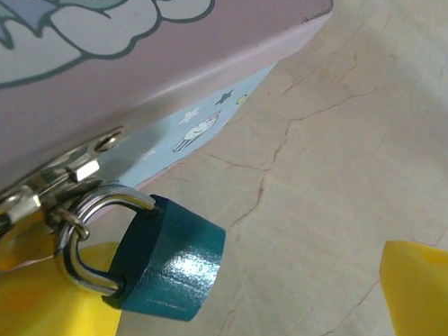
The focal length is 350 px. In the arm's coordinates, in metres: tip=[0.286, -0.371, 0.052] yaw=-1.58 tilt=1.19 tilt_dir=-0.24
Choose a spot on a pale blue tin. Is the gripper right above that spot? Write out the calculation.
Pale blue tin: pixel (149, 45)
Going straight down, the gripper lands at: (205, 289)
Error right in the image: about -0.043 m
Error up in the image: about 0.018 m
Image right, in the arm's axes = (cos(yaw), sin(yaw)) = (cos(-1.58), sin(-1.58)) = (-0.009, -1.000)
Image up, in the arm's axes = (-sin(yaw), cos(yaw)) = (1.000, -0.009)
Move = error right * image right + error up * image up = -0.043 * (-0.009, -1.000) + 0.018 * (1.000, -0.009) = (0.018, 0.043) m
Goal = tip + move = (0.286, -0.371) + (0.018, 0.043) = (0.304, -0.328) m
Length of the move = sqrt(0.018^2 + 0.043^2) = 0.047 m
Lined up (within 0.02 m)? 0.047 >= 0.02, so no
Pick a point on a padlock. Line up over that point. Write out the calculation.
Padlock: pixel (172, 260)
Going straight down, the gripper lands at: (205, 289)
Error right in the image: about -0.024 m
Error up in the image: about -0.006 m (measured in the arm's xy plane; from this camera angle, the point appears above the landing spot)
Image right, in the arm's axes = (cos(yaw), sin(yaw)) = (cos(-1.58), sin(-1.58)) = (-0.009, -1.000)
Image up, in the arm's axes = (-sin(yaw), cos(yaw)) = (1.000, -0.009)
Move = error right * image right + error up * image up = -0.024 * (-0.009, -1.000) + (-0.006) * (1.000, -0.009) = (-0.006, 0.024) m
Goal = tip + move = (0.286, -0.371) + (-0.006, 0.024) = (0.280, -0.347) m
Length of the move = sqrt((-0.006)^2 + 0.024^2) = 0.025 m
Lined up to begin with (within 0.02 m)? 0.025 >= 0.02, so no
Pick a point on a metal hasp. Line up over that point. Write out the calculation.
Metal hasp: pixel (49, 180)
Going straight down, the gripper lands at: (205, 289)
Error right in the image: about -0.050 m
Error up in the image: about -0.004 m
Image right, in the arm's axes = (cos(yaw), sin(yaw)) = (cos(-1.58), sin(-1.58)) = (-0.009, -1.000)
Image up, in the arm's axes = (-sin(yaw), cos(yaw)) = (1.000, -0.009)
Move = error right * image right + error up * image up = -0.050 * (-0.009, -1.000) + (-0.004) * (1.000, -0.009) = (-0.004, 0.050) m
Goal = tip + move = (0.286, -0.371) + (-0.004, 0.050) = (0.282, -0.321) m
Length of the move = sqrt((-0.004)^2 + 0.050^2) = 0.050 m
Lined up to begin with (within 0.02 m)? 0.050 >= 0.02, so no
